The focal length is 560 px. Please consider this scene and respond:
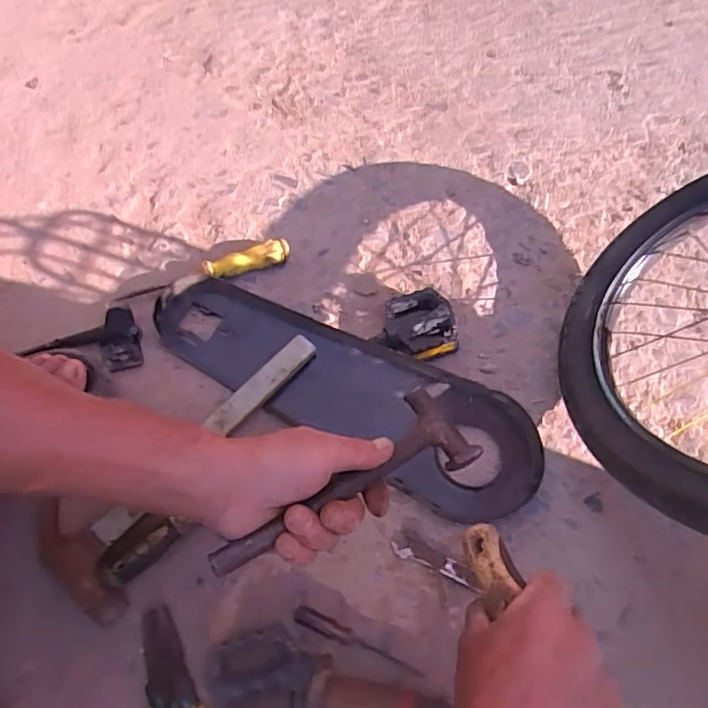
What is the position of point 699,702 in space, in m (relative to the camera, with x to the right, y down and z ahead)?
(0.317, 0.320, 0.517)

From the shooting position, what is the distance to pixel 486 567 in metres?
0.37

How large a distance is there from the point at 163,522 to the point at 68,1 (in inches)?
31.07

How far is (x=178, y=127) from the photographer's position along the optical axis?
0.77m

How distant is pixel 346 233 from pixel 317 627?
450mm

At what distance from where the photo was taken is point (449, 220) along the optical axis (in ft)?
2.43

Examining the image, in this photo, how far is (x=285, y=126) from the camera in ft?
2.60

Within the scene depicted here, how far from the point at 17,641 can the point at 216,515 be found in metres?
0.28

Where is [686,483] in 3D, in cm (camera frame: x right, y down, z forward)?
(27.5, 10.8, 46.8)

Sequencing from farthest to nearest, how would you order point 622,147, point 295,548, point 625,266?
point 622,147, point 625,266, point 295,548

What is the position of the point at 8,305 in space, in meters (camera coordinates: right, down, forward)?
(-0.390, -0.055, 0.632)

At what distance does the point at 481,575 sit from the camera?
374 mm

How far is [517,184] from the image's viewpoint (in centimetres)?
77.3

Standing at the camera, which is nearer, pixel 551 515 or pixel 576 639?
pixel 576 639

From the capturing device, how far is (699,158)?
2.646 feet

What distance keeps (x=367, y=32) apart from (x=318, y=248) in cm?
42.9

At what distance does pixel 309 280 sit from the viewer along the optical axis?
2.253 feet

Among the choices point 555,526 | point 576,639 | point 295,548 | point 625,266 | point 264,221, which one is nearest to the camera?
point 576,639

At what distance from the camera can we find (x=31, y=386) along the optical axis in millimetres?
345

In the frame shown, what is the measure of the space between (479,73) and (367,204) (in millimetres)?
311

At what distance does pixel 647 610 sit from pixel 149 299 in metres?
0.61

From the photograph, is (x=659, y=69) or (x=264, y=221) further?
(x=659, y=69)
